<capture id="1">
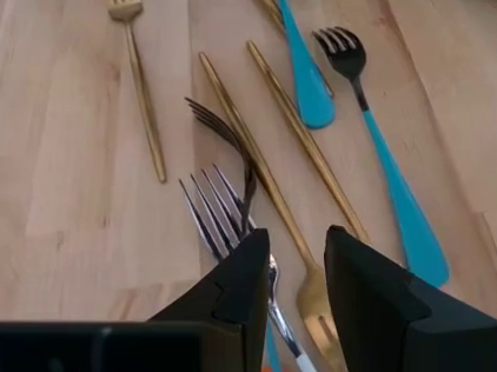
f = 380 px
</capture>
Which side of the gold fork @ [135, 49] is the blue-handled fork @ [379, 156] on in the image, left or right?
right
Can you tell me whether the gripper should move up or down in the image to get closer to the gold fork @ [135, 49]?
up
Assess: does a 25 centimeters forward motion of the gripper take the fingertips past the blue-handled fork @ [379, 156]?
yes
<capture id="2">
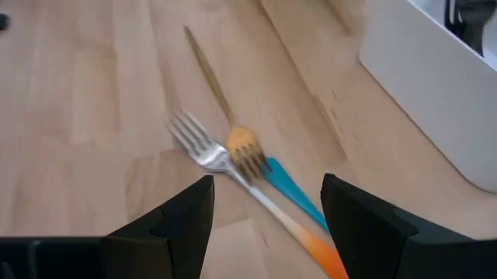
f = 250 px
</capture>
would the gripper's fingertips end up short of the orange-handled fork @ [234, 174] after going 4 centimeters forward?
yes
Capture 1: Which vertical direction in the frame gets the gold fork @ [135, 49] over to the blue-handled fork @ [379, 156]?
down
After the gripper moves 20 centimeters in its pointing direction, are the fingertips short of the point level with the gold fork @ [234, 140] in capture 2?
no
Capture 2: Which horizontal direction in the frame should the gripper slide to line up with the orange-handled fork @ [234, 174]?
left
